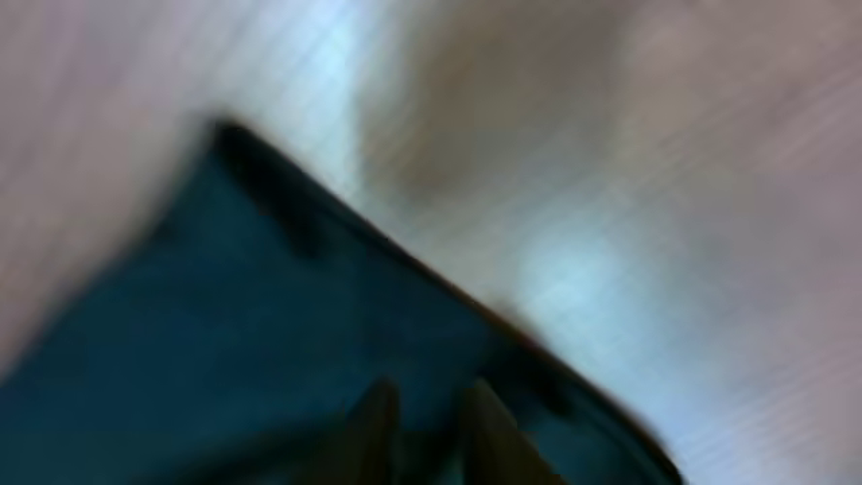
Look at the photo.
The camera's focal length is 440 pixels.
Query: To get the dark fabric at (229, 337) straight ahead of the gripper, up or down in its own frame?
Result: down
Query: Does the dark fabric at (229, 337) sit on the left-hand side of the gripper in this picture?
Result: yes
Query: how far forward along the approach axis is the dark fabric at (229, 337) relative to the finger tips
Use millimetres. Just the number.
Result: 80
